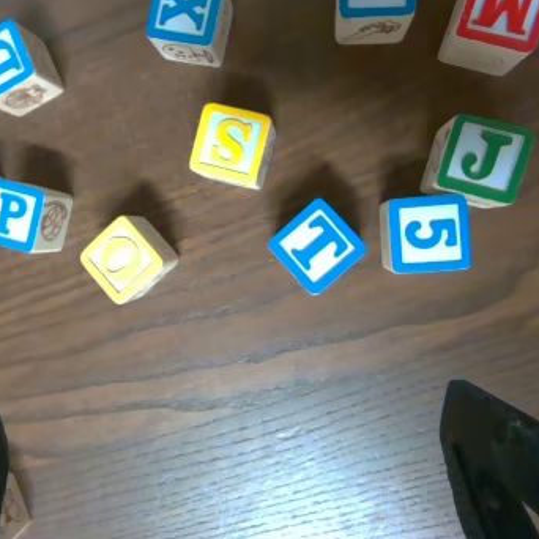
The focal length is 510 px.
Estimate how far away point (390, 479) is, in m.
0.238
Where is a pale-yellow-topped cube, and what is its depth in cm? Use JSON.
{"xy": [232, 152], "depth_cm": 21.7}
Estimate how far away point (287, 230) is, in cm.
21.3
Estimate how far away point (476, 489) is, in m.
0.084
